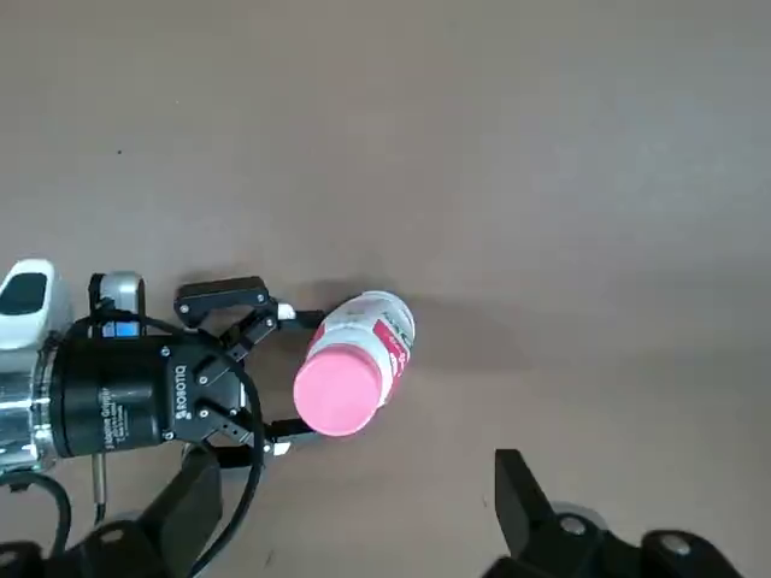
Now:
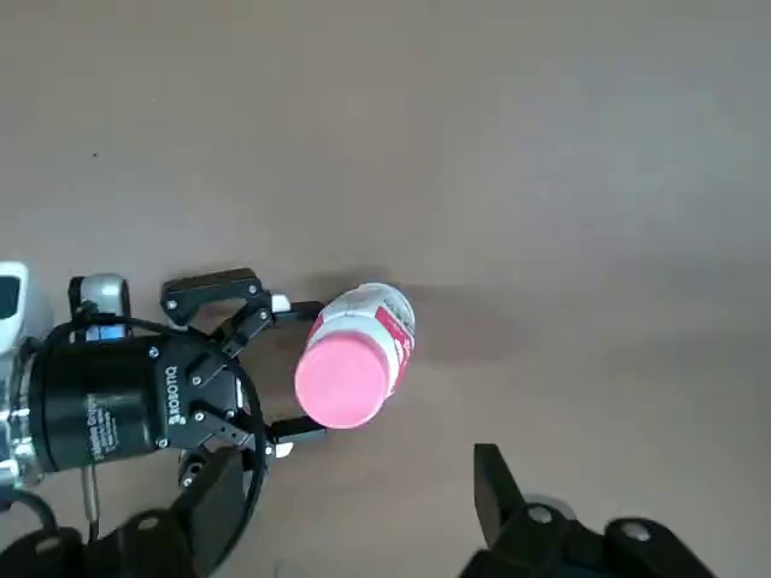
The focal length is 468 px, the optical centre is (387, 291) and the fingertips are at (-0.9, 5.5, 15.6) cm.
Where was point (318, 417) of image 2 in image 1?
[313, 423]
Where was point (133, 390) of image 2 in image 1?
[144, 387]
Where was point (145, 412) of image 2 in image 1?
[154, 407]
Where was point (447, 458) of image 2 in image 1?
[442, 463]
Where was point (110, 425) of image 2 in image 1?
[122, 418]
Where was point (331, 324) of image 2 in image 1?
[331, 336]
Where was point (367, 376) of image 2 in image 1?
[360, 387]
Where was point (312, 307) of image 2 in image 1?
[315, 316]
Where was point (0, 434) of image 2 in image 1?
[23, 419]
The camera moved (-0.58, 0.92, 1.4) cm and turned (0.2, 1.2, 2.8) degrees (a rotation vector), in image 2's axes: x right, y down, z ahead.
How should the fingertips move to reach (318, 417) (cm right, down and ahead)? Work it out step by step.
Match in image 1: (313, 423)
Lens distortion: small
Corrected for the turn = (313, 423) rotated by (-0.2, -1.2, -2.8) degrees = (309, 429)
Disparity in y = 429 − 417 = 12 px
Pixels from centre = 429 − 291 = 138 px
Depth = (focal length × move down − pixels from centre × move ahead) ÷ disparity = (468 × 0.92 − 138 × 1.4) ÷ 12 = (430.56 − 193.2) ÷ 12 = 237.36 ÷ 12 = 19.8 cm
Right of the camera = (x − centre x) × depth ÷ focal length = (318 − 387) × 19.8 ÷ 468 = -2.9 cm
Down from the camera = (y − centre y) × depth ÷ focal length = (417 − 291) × 19.8 ÷ 468 = 5.3 cm
From the fingertips = (right, down, depth) − fingertips = (-2.9, 5.3, 19.8) − (-0.9, 5.5, 15.6) = (-2.0, -0.2, 4.2) cm
Between the fingers? no
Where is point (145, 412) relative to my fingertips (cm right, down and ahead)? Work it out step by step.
Match in image 1: (154, 407)
Lens distortion: small
Corrected for the turn = (154, 407) rotated by (-0.2, -1.2, -2.8) degrees = (148, 422)
Disparity in y = 422 − 412 = 10 px
Pixels from centre = 422 − 291 = 131 px
Depth = (focal length × move down − pixels from centre × move ahead) ÷ disparity = (468 × 0.92 − 131 × 1.4) ÷ 10 = (430.56 − 183.4) ÷ 10 = 247.16 ÷ 10 = 24.7 cm
Right of the camera ≈ -12.9 cm
Down from the camera ≈ 6.5 cm
From the fingertips = (right, down, depth) − fingertips = (-12.9, 6.5, 24.7) − (-0.9, 5.5, 15.6) = (-12.0, 1.0, 9.1) cm
Between the fingers? no
